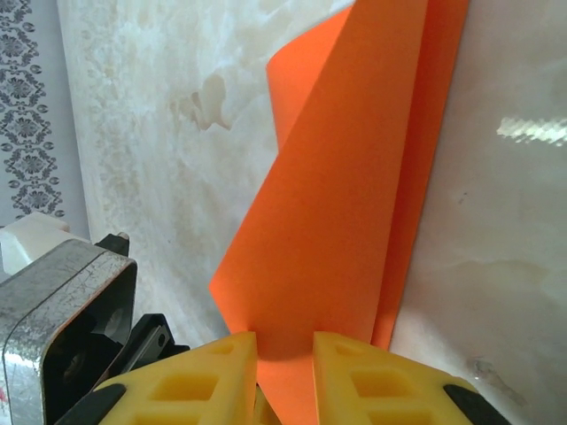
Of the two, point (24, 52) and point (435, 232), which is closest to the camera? Point (435, 232)
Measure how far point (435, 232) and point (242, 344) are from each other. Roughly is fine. 6 centimetres
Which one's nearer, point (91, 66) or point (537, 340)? Point (537, 340)
